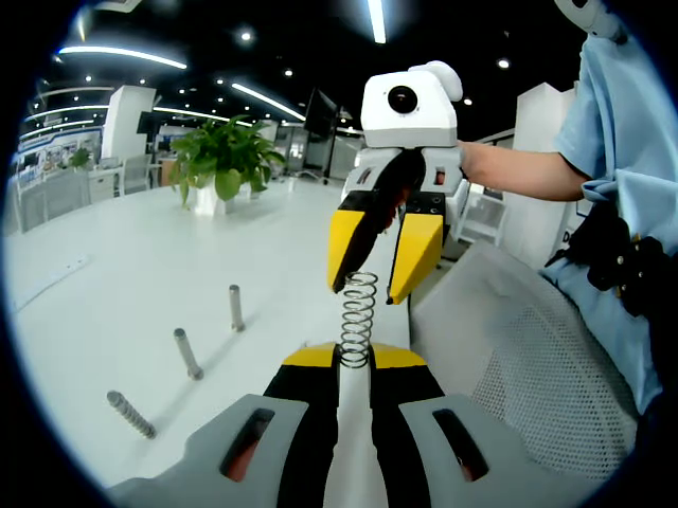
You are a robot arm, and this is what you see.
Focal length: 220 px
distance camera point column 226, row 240 44 cm
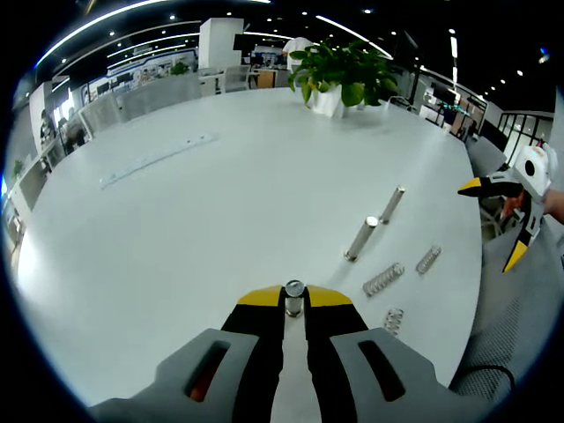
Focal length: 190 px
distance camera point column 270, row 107 62 cm
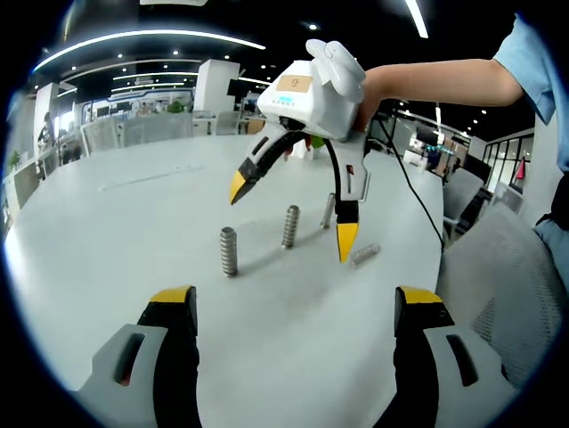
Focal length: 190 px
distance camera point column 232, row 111 270 cm
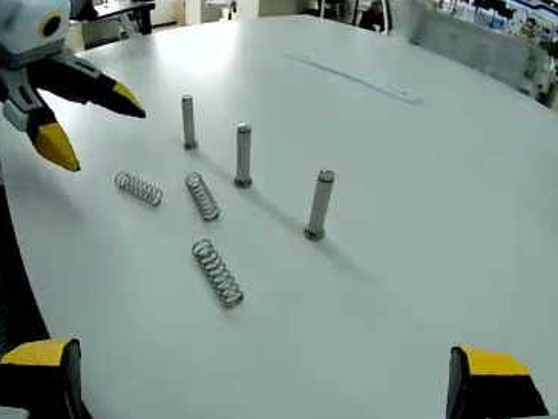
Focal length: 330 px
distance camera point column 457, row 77 72 cm
